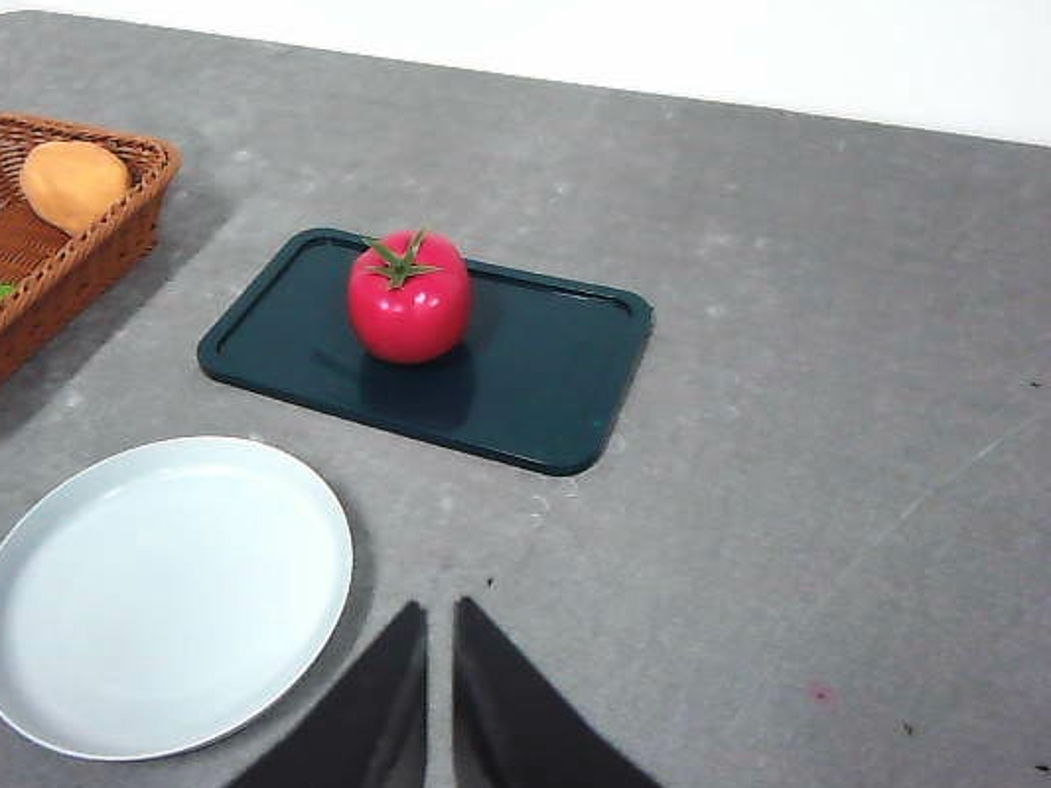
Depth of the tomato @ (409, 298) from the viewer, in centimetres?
51 cm

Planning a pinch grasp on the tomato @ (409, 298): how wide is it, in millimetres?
74 mm

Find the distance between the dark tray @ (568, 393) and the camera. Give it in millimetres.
533 mm

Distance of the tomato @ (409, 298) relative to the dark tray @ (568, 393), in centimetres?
11 cm

